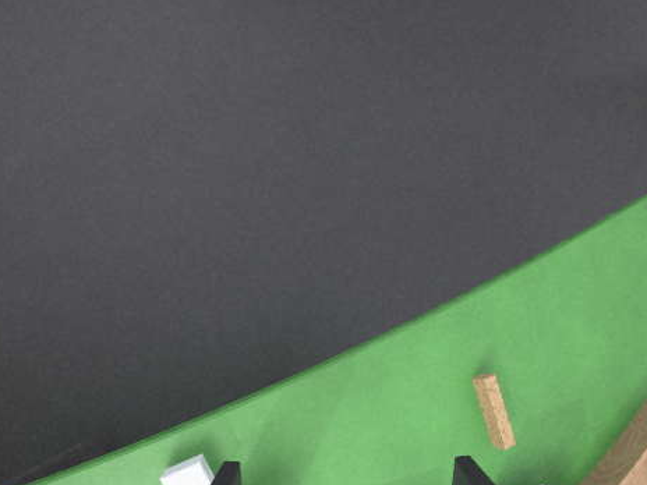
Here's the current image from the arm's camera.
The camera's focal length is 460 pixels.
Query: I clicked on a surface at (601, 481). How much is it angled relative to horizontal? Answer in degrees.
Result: 90
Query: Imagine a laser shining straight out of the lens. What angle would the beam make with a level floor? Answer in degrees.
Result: 72
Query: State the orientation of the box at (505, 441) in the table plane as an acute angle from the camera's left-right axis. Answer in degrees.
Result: 70
